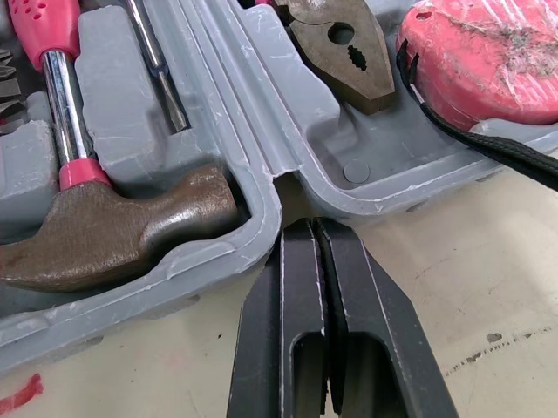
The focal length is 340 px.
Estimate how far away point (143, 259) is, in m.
0.08
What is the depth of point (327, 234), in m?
0.09
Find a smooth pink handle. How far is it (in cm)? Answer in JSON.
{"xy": [45, 23], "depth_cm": 11.0}
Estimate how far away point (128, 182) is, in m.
0.10
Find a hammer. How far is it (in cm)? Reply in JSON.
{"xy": [99, 239], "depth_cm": 8.4}
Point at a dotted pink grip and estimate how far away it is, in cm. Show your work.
Position in the image: (78, 171)
Endpoints: (59, 175), (104, 171)
Size in pixels = sqrt((104 - 59)^2 + (175 - 171)^2) = 45 px
Physical size ≈ 1.2 cm
Depth = focal length * physical size / size in pixels = 340 * 1.2 / 45 = 9.1 cm
